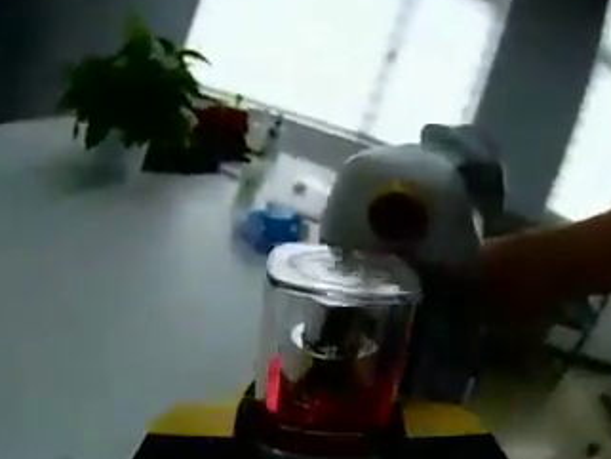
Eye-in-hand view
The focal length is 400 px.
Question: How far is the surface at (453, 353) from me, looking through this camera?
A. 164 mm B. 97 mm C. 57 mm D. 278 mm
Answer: A

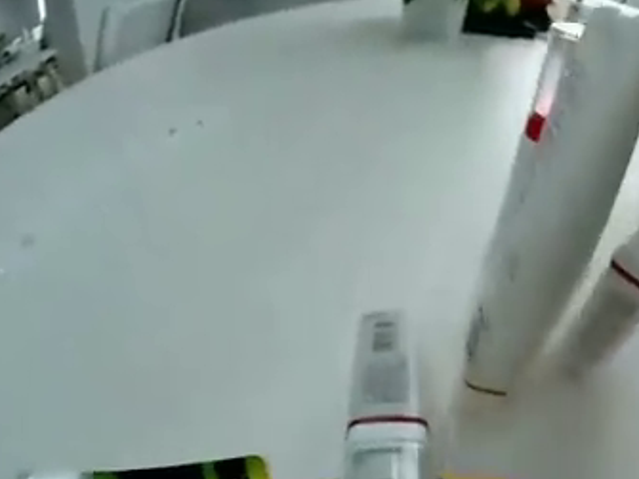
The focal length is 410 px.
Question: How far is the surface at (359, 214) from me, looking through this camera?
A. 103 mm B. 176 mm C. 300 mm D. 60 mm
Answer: C

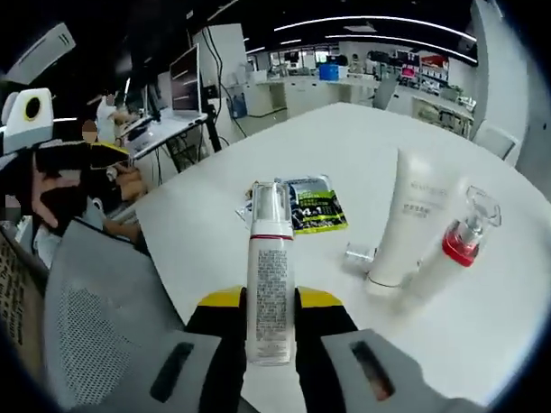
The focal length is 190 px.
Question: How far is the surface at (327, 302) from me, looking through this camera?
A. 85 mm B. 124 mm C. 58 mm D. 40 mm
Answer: A

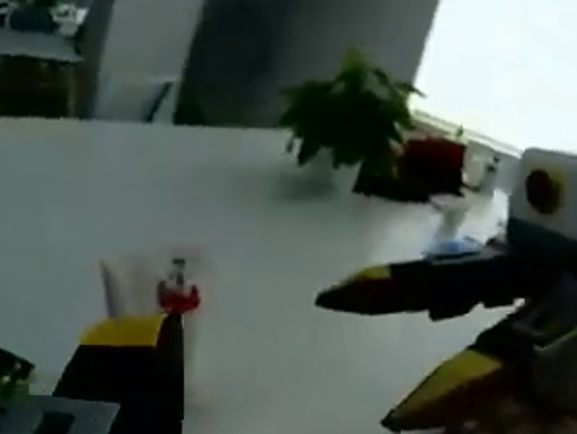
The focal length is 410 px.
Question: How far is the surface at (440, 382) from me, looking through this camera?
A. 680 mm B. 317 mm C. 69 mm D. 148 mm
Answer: D

